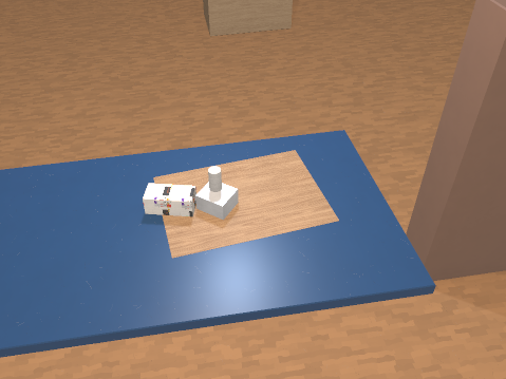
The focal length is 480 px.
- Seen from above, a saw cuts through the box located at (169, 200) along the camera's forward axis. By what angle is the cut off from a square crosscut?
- 5 deg
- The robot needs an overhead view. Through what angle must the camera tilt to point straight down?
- 48 deg
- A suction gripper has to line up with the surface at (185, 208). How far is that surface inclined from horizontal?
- 90 deg
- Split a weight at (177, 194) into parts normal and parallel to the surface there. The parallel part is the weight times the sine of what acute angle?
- 0 deg
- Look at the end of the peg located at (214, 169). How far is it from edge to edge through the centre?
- 3.0 centimetres
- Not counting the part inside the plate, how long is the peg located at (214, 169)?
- 5.6 centimetres
